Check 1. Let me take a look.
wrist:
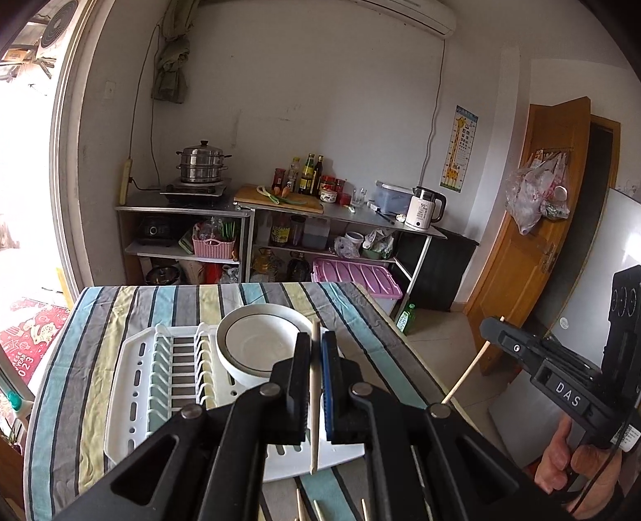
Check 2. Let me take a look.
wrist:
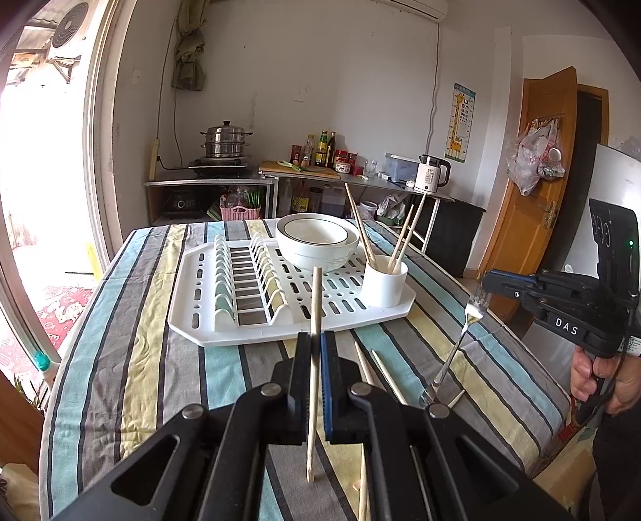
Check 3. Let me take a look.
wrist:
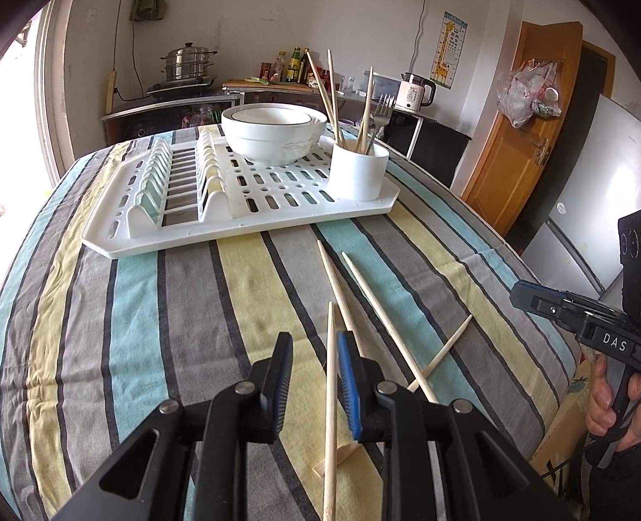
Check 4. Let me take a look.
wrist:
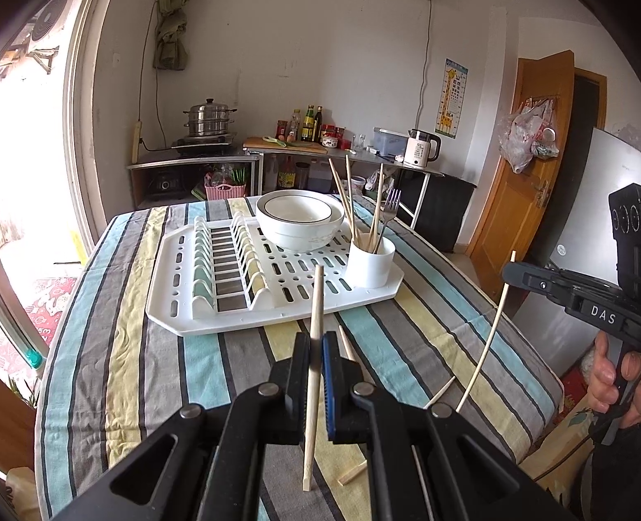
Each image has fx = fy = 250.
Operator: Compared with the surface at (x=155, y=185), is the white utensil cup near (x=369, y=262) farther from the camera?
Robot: No.
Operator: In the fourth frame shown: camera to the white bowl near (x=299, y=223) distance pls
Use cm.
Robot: Approximately 38.1 cm.
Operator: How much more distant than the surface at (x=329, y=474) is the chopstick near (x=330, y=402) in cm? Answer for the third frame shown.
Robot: Approximately 3.8 cm.
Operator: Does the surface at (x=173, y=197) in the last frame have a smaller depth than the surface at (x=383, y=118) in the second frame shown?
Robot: Yes.
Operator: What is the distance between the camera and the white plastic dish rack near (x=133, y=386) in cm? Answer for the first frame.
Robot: Approximately 26.9 cm.
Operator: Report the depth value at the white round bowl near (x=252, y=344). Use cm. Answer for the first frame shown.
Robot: Approximately 36.6 cm.
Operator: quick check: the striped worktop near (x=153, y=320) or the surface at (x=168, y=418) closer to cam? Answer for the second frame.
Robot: The surface at (x=168, y=418).
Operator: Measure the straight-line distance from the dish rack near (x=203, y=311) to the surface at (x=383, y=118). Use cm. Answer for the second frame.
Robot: Approximately 178.3 cm.
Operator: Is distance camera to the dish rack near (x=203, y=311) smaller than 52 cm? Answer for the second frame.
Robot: Yes.
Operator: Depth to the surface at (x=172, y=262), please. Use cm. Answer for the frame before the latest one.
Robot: Approximately 19.5 cm.
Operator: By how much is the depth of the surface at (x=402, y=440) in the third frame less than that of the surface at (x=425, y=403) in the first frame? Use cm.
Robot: 31.8 cm.
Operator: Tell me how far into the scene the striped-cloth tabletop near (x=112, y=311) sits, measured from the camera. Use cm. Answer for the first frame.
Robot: Approximately 38.8 cm.
